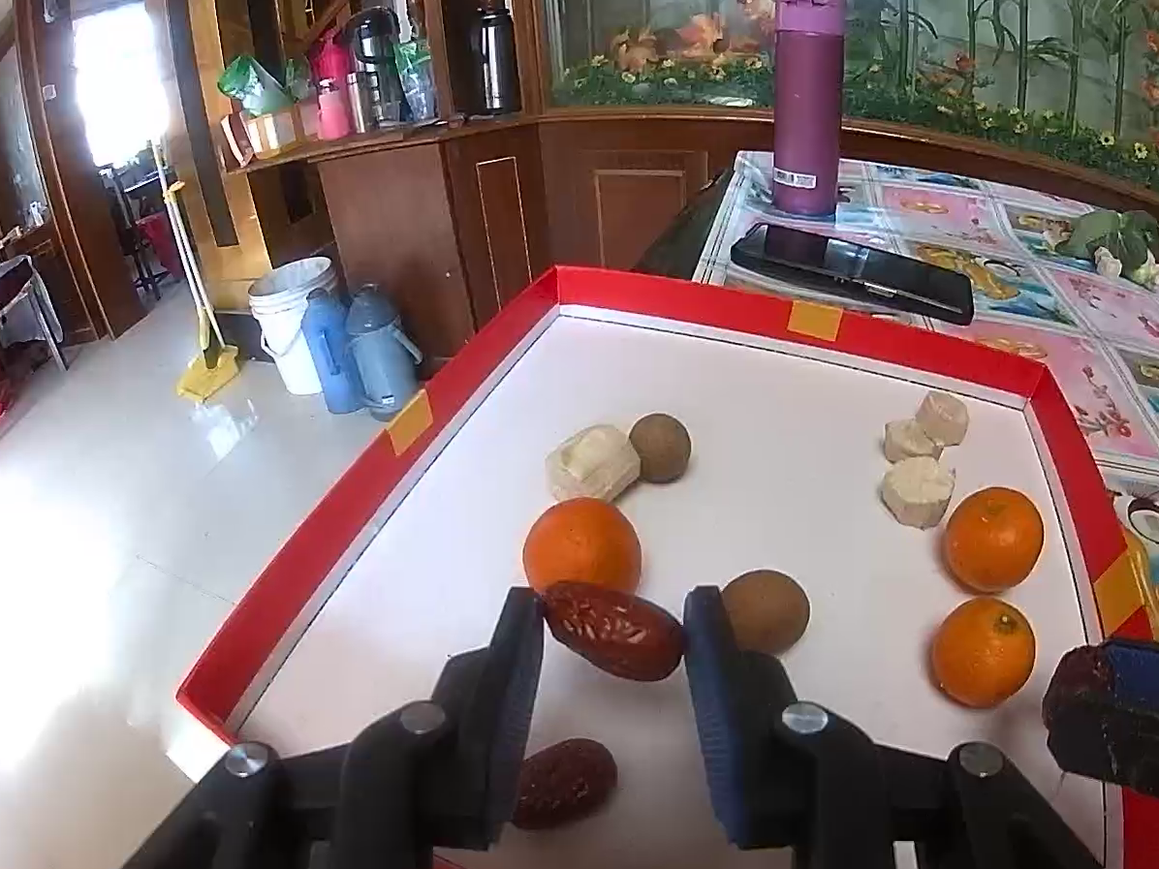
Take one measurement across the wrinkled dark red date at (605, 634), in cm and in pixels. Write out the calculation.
Actual size ~ 1.7 cm
Endpoints: (591, 664), (626, 591)
Size in pixels = sqrt((626 - 591)**2 + (664 - 591)**2) = 81 px
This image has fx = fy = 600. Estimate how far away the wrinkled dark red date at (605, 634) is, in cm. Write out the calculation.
Distance from the camera = focal length * actual size / size in pixels = 600 * 1.7 / 81 = 12.6 cm
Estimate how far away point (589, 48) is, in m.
1.245
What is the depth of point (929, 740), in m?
0.134
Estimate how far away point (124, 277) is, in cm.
245.1
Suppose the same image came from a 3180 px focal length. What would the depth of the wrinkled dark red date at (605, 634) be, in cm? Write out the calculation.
Distance from the camera = focal length * actual size / size in pixels = 3180 * 1.7 / 81 = 66.7 cm
